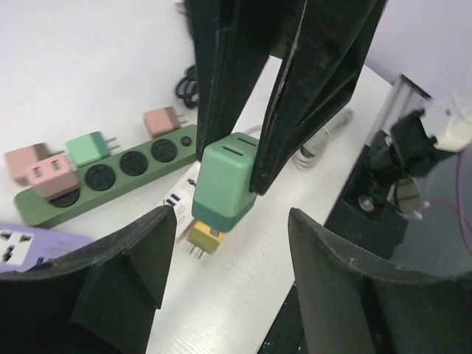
> Turn this picture upside down. Is the green adapter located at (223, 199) then on the right or left of the green power strip located at (113, 176)?
left
> If I poke the right side of the green adapter, as seen in the image, does it move closer to the green power strip located at (113, 176)?
yes
> A robot must accept the correct claim about distance to the camera. Which does it accept: the green adapter is nearer or the green power strip located at (113, 176) is nearer?
the green adapter is nearer
> Suppose both were swapped for identical balls at the same spots. Which ball would appear tinier, the white power strip located at (179, 197) or the green adapter?
the white power strip
